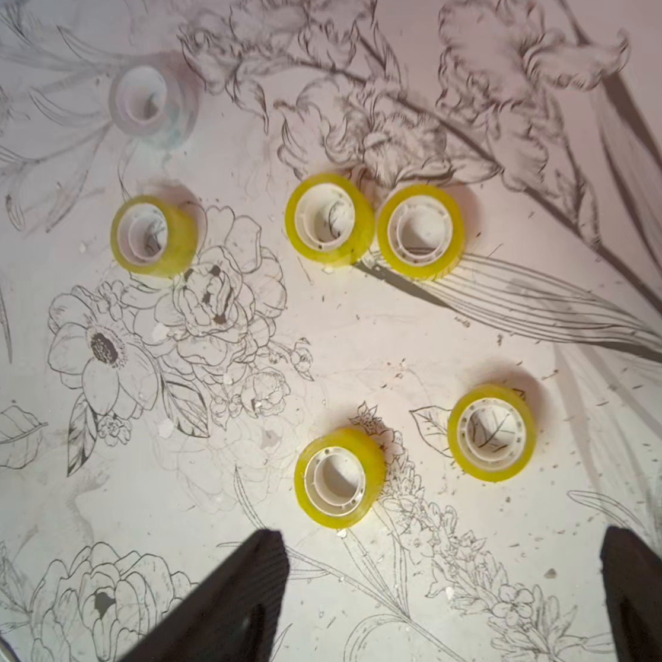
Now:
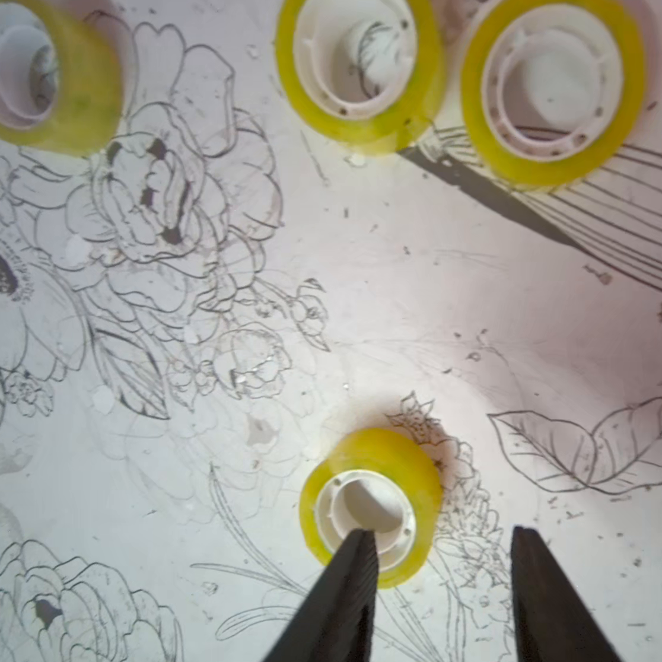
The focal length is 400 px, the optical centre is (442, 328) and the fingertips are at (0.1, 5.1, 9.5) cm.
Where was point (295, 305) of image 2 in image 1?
[293, 354]
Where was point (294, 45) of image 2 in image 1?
[295, 215]
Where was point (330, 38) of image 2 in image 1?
[313, 211]
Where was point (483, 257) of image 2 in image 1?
[400, 317]
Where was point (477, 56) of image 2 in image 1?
[384, 218]
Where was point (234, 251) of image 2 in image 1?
[257, 325]
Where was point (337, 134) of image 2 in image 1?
[317, 258]
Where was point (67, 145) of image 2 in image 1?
[164, 272]
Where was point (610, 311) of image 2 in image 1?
[471, 342]
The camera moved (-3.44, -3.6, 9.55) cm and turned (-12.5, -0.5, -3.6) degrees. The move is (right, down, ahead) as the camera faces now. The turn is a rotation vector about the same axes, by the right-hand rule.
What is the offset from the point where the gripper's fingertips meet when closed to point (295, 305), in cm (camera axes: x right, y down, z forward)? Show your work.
Match in image 1: (293, 354)
Lens distortion: small, but non-square pixels can throw off triangulation
Depth ≈ 14.6 cm
Right of the camera = (x − centre x) × depth ÷ focal length = (295 − 442) × 14.6 ÷ 400 = -5.4 cm
Down from the camera = (y − centre y) × depth ÷ focal length = (305 − 328) × 14.6 ÷ 400 = -0.8 cm
From the fingertips = (right, down, depth) − fingertips = (-5.4, -0.8, 14.6) − (0.1, 5.1, 9.5) = (-5.5, -5.9, 5.1) cm
Is that point where the fingertips would close? no
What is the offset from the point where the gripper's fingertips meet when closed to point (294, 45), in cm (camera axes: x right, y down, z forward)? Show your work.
Match in image 1: (295, 215)
Lens distortion: small
Without the rotation = (295, 215) rotated by (12.5, 0.5, 3.6) degrees = (296, 103)
Parallax in y = 103 − 45 = 58 px
Pixels from centre = 103 − 328 = -225 px
Depth = (focal length × move down − pixels from centre × move ahead) ÷ parallax = (400 × (-3.6) − (-225) × 9.55) ÷ 58 = (-1440 − (-2148.75)) ÷ 58 = 708.75 ÷ 58 = 12.2 cm
Right of the camera ≈ -4.5 cm
Down from the camera ≈ -8.1 cm
From the fingertips = (right, down, depth) − fingertips = (-4.5, -8.1, 12.2) − (0.1, 5.1, 9.5) = (-4.6, -13.2, 2.7) cm
Is that point where the fingertips would close? no
